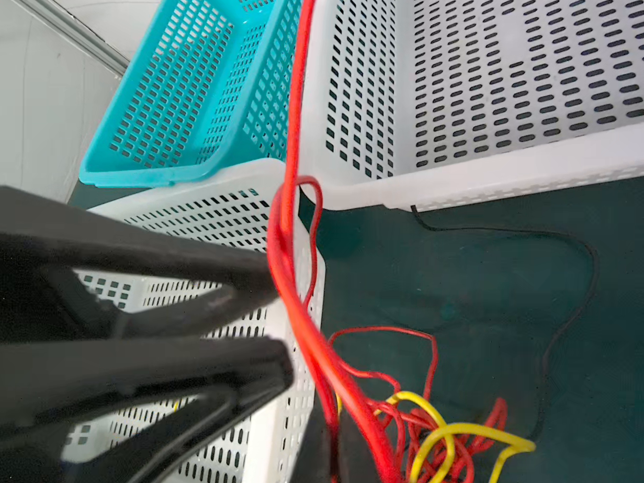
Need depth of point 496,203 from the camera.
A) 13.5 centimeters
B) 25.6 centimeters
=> B
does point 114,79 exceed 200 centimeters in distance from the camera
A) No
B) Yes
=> A
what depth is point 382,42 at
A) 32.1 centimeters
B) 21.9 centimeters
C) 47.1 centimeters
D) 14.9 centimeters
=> A
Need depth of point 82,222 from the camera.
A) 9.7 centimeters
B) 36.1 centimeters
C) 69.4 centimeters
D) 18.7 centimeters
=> A
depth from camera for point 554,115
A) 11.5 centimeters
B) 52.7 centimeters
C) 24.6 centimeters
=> C
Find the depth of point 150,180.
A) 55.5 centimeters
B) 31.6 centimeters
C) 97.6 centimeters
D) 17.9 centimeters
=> B
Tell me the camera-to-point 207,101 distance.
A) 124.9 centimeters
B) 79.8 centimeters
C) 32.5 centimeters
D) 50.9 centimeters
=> D
